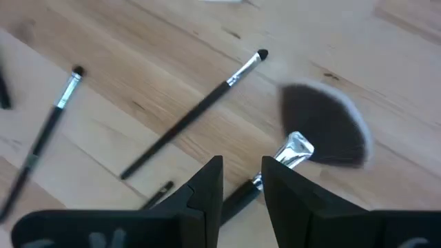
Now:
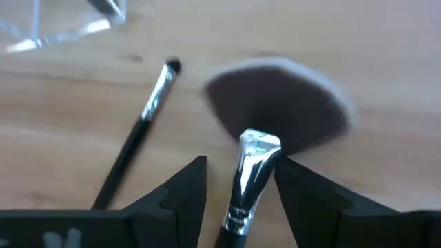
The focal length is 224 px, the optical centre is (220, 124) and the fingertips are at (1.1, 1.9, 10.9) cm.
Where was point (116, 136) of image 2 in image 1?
[203, 88]
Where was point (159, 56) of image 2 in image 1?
[254, 40]
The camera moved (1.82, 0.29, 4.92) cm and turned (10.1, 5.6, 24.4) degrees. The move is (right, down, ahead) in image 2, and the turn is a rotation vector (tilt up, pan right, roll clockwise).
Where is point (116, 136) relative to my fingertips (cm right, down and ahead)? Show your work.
Same point in image 1: (203, 88)
Lens distortion: small
Without the rotation = (203, 88) rotated by (-10.1, -5.6, -24.4) degrees = (176, 141)
Parallax in x = 176 − 116 = 60 px
Pixels from centre = 176 − 220 = -44 px
Depth = (focal length × move right − pixels from centre × move ahead) / parallax = (224 × 1.82 − (-44) × 4.92) / 60 = (407.68 − (-216.48)) / 60 = 624.16 / 60 = 10.4 cm
Right of the camera = (x − centre x) × depth / focal length = (116 − 220) × 10.4 / 224 = -4.8 cm
Down from the camera = (y − centre y) × depth / focal length = (136 − 124) × 10.4 / 224 = 0.6 cm
Offset = (right, down, depth) − fingertips = (-4.8, 0.6, 10.4) − (1.1, 1.9, 10.9) = (-5.9, -1.3, -0.5) cm
Between the fingers? no
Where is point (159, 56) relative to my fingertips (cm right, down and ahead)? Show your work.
Same point in image 1: (254, 40)
Lens distortion: small
Without the rotation = (254, 40) rotated by (-10.1, -5.6, -24.4) degrees = (204, 80)
Parallax in x = 204 − 159 = 45 px
Pixels from centre = 204 − 220 = -16 px
Depth = (focal length × move right − pixels from centre × move ahead) / parallax = (224 × 1.82 − (-16) × 4.92) / 45 = (407.68 − (-78.72)) / 45 = 486.4 / 45 = 10.8 cm
Right of the camera = (x − centre x) × depth / focal length = (159 − 220) × 10.8 / 224 = -2.9 cm
Down from the camera = (y − centre y) × depth / focal length = (56 − 124) × 10.8 / 224 = -3.3 cm
Offset = (right, down, depth) − fingertips = (-2.9, -3.3, 10.8) − (1.1, 1.9, 10.9) = (-4.0, -5.2, -0.1) cm
Between the fingers? no
